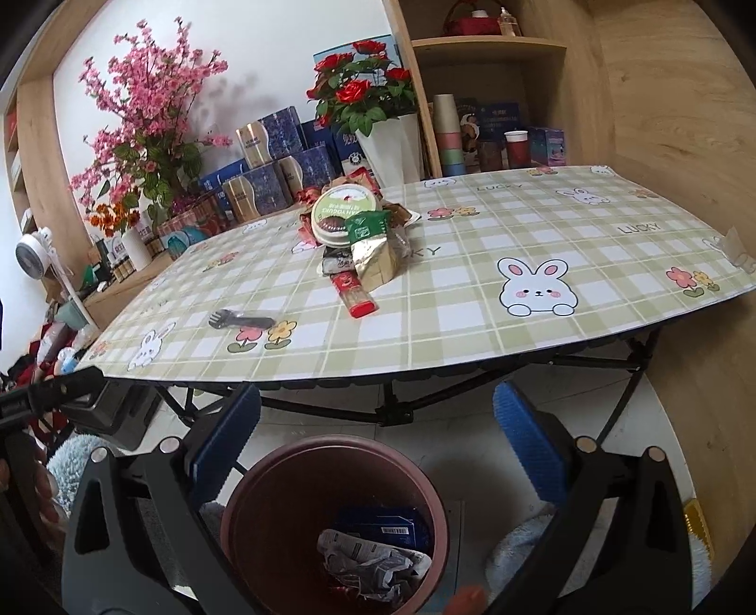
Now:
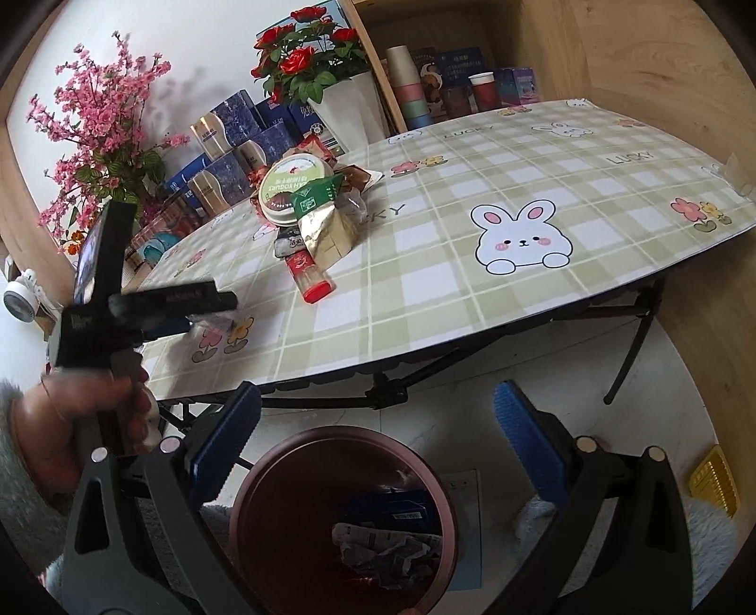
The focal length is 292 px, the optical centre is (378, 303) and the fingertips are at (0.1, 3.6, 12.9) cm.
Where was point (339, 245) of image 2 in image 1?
[383, 272]
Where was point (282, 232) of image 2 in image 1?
[330, 252]
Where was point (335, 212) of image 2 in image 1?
[386, 243]
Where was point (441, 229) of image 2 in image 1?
[472, 273]
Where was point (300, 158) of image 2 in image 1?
[353, 188]
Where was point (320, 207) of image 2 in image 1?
[374, 237]
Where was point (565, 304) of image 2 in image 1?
[567, 343]
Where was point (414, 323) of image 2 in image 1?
[447, 345]
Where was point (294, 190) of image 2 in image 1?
[347, 217]
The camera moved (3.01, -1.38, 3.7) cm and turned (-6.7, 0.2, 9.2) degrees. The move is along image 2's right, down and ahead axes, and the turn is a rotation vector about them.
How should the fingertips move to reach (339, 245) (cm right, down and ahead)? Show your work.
In image 1: (383, 272)
Lens distortion: small
Corrected for the turn = (383, 272) rotated by (6.7, -0.2, -9.2) degrees = (374, 237)
Parallax in x = 374 − 339 = 35 px
Pixels from centre = 374 − 378 = -4 px
Depth = (focal length × move right − pixels from centre × move ahead) ÷ parallax = (292 × 3.01 − (-4) × 3.7) ÷ 35 = (878.92 − (-14.8)) ÷ 35 = 893.72 ÷ 35 = 25.5 cm
Right of the camera ≈ -3.5 cm
Down from the camera ≈ -5.2 cm
From the fingertips = (right, down, depth) − fingertips = (-3.5, -5.2, 25.5) − (0.1, 3.6, 12.9) = (-3.6, -8.8, 12.6) cm
Between the fingers? no
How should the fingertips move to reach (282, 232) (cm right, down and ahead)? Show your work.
In image 1: (330, 252)
Lens distortion: too large to triangulate
Depth by eye ≈ 28.6 cm
Right of the camera ≈ -10.0 cm
Down from the camera ≈ -7.3 cm
From the fingertips = (right, down, depth) − fingertips = (-10.0, -7.3, 28.6) − (0.1, 3.6, 12.9) = (-10.1, -10.9, 15.7) cm
Between the fingers? no
